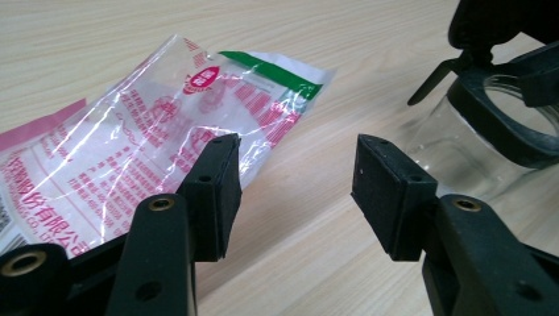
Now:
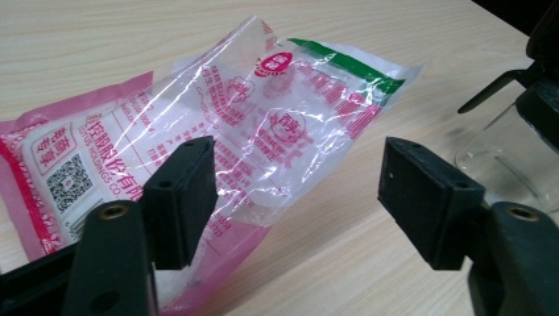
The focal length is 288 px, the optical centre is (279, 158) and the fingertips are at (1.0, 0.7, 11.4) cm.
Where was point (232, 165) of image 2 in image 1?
[153, 187]
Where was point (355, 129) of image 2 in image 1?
[275, 140]
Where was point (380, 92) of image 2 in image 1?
[301, 99]
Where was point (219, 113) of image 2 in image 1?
[146, 135]
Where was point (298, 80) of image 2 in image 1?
[227, 93]
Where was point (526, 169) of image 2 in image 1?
[477, 156]
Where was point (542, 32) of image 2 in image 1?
[459, 22]
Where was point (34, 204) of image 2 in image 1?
out of view
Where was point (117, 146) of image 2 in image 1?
[35, 180]
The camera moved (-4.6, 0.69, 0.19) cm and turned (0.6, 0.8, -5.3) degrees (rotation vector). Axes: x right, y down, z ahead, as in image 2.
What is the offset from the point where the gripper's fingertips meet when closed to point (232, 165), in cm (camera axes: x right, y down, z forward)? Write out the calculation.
Same point in image 1: (153, 187)
Lens distortion: small
Without the rotation = (153, 187) rotated by (-0.6, -0.8, 5.3) degrees = (146, 178)
Parallax in x = 146 − 232 = -86 px
Pixels from centre = 146 − 279 = -133 px
Depth = (focal length × move right − pixels from centre × move ahead) / parallax = (288 × (-4.6) − (-133) × 0.19) / (-86) = (-1324.8 − (-25.27)) / (-86) = -1299.53 / (-86) = 15.1 cm
Right of the camera = (x − centre x) × depth / focal length = (232 − 279) × 15.1 / 288 = -2.5 cm
Down from the camera = (y − centre y) × depth / focal length = (165 − 158) × 15.1 / 288 = 0.4 cm
Offset = (right, down, depth) − fingertips = (-2.5, 0.4, 15.1) − (1.0, 0.7, 11.4) = (-3.5, -0.3, 3.7) cm
Would the fingertips close on that exact spot? no
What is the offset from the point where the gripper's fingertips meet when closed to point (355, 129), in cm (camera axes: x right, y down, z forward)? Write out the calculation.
Same point in image 1: (275, 140)
Lens distortion: small
Without the rotation = (275, 140) rotated by (-0.6, -0.8, 5.3) degrees = (273, 143)
Parallax in x = 273 − 355 = -82 px
Pixels from centre = 273 − 279 = -6 px
Depth = (focal length × move right − pixels from centre × move ahead) / parallax = (288 × (-4.6) − (-6) × 0.19) / (-82) = (-1324.8 − (-1.14)) / (-82) = -1323.66 / (-82) = 16.1 cm
Right of the camera = (x − centre x) × depth / focal length = (355 − 279) × 16.1 / 288 = 4.2 cm
Down from the camera = (y − centre y) × depth / focal length = (129 − 158) × 16.1 / 288 = -1.6 cm
Offset = (right, down, depth) − fingertips = (4.2, -1.6, 16.1) − (1.0, 0.7, 11.4) = (3.2, -2.3, 4.7) cm
Would the fingertips close on that exact spot? no
